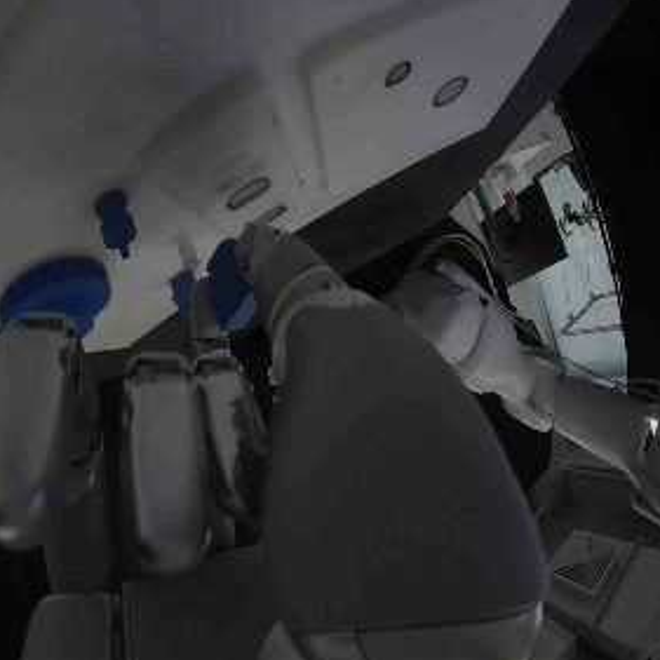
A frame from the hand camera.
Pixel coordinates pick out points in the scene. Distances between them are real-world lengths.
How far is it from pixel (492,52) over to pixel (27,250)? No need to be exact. 24 centimeters
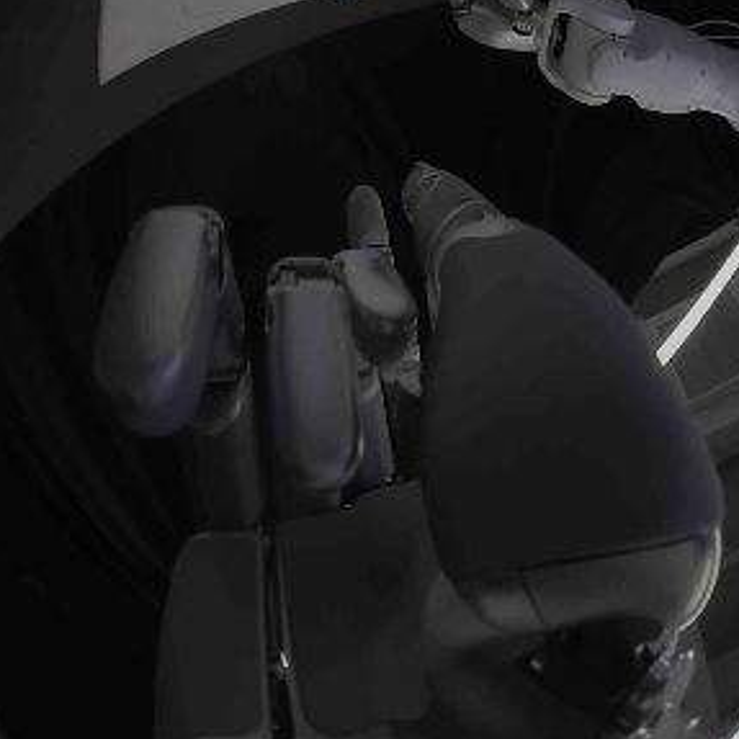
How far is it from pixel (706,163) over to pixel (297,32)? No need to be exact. 137 centimeters
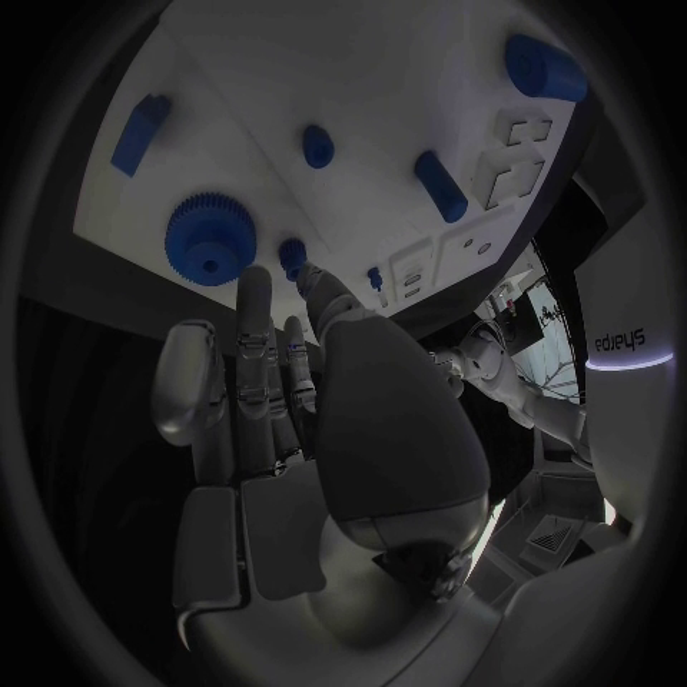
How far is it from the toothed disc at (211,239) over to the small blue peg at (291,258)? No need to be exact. 6 centimeters
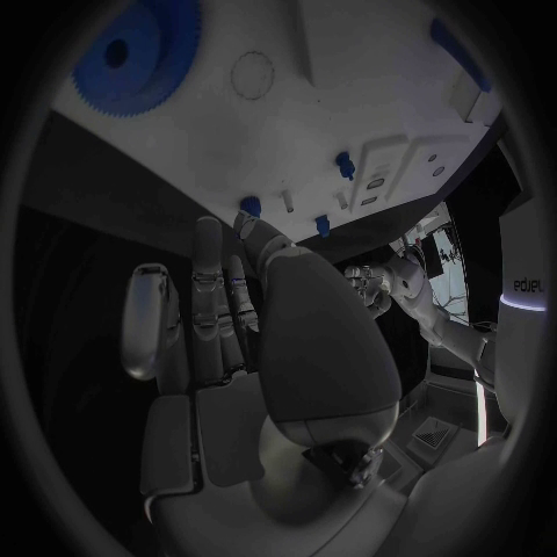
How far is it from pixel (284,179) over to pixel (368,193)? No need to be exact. 12 centimeters
